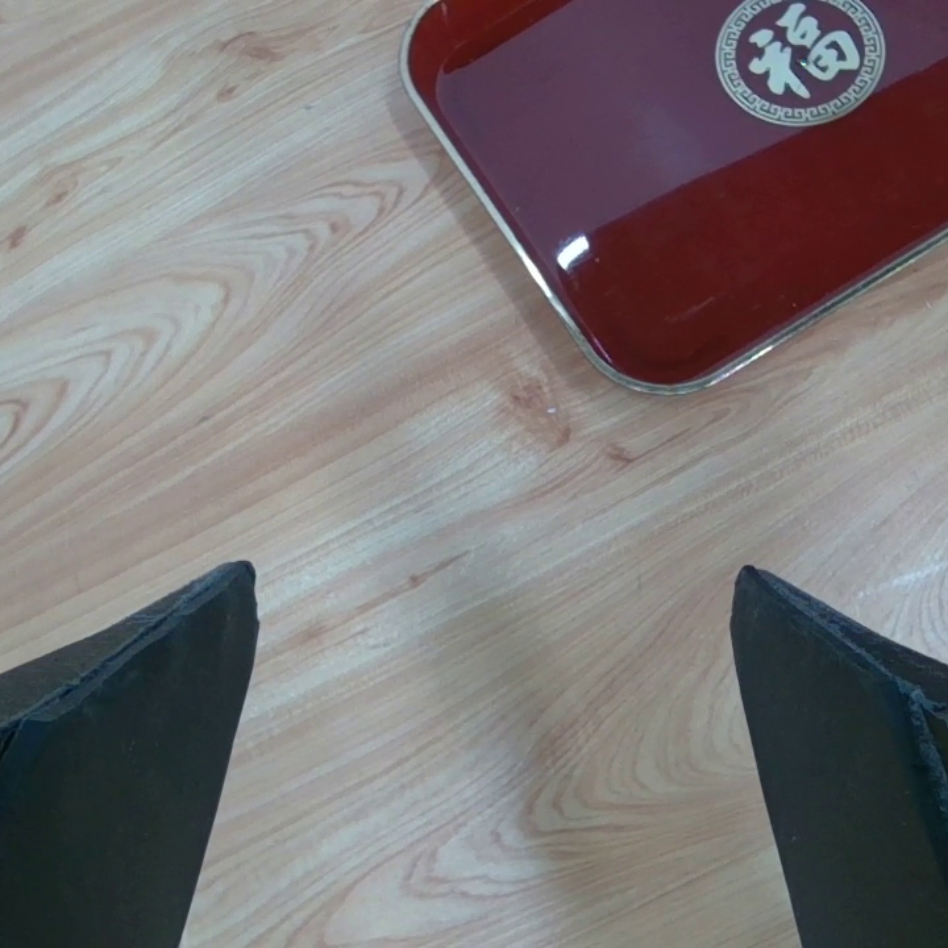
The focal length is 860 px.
1. sideways move needed to align with the red tray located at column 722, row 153? I need it in centimeters.
7.5 right
2. Camera-to-red tray range? I need it in centimeters. Number only.
28.6
